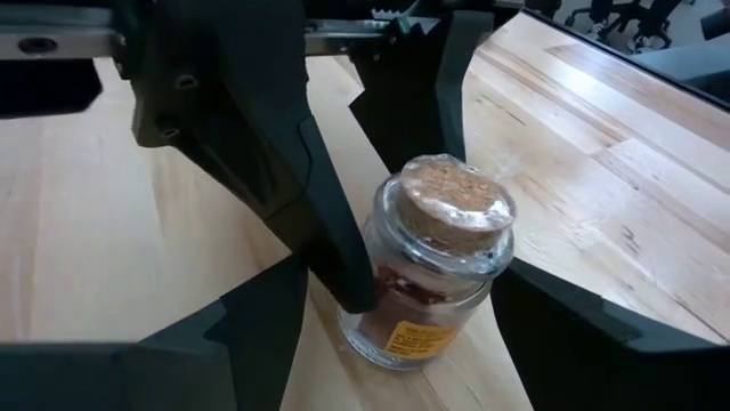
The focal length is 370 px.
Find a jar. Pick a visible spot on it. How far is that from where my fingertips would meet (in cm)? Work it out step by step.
Where the fingertips would meet: pixel (401, 273), depth ~ 11.0 cm
Jar: pixel (439, 240), depth ~ 8.7 cm
Ahead = object depth - fingertip depth = 8.7 - 11.0 = -2.3 cm
Right of the fingertips ~ 0.7 cm
Down from the fingertips ~ -1.2 cm
Straight-line distance = sqrt(ahead**2 + right**2 + down**2) = sqrt((-2.3)**2 + 0.7**2 + (-1.2)**2) = 2.7 cm
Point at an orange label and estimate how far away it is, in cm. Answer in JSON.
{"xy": [416, 341], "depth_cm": 10.7}
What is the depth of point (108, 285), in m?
0.139
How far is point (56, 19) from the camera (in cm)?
7.8
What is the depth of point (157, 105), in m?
0.090
